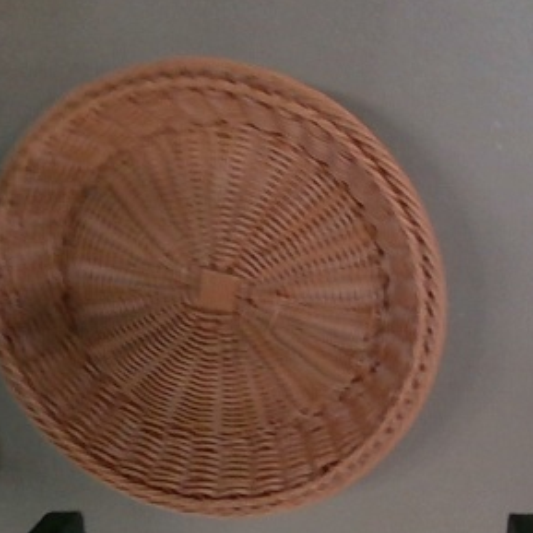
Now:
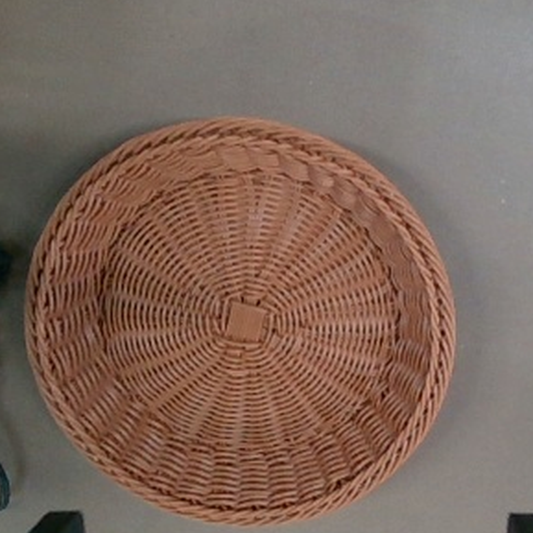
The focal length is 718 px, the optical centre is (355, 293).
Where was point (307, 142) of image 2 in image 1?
[265, 81]
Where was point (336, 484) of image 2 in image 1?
[322, 469]
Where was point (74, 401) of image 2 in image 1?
[36, 381]
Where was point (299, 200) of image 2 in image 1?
[269, 153]
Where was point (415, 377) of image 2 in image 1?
[404, 347]
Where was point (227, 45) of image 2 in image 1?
out of view
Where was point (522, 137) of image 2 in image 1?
[518, 72]
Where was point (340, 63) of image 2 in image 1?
out of view
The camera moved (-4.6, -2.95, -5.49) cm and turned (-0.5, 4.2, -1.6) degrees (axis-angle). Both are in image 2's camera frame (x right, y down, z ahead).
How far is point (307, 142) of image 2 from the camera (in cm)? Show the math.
Match in image 1: (265, 81)
Lens distortion: small
Corrected for the turn = (265, 81) rotated by (0.5, -4.2, 1.6) degrees = (217, 68)
Parallax in x = 217 − 307 = -90 px
Pixels from centre = 217 − 355 = -138 px
Depth = (focal length × move right − pixels from centre × move ahead) ÷ parallax = (718 × (-4.6) − (-138) × (-5.49)) ÷ (-90) = (-3302.8 − 757.62) ÷ (-90) = -4060.42 ÷ (-90) = 45.1 cm
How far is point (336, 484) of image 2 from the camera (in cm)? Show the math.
Match in image 1: (322, 469)
Lens distortion: small
Corrected for the turn = (322, 469) rotated by (0.5, -4.2, 1.6) degrees = (264, 462)
Parallax in x = 264 − 336 = -72 px
Pixels from centre = 264 − 355 = -91 px
Depth = (focal length × move right − pixels from centre × move ahead) ÷ parallax = (718 × (-4.6) − (-91) × (-5.49)) ÷ (-72) = (-3302.8 − 499.59) ÷ (-72) = -3802.39 ÷ (-72) = 52.8 cm
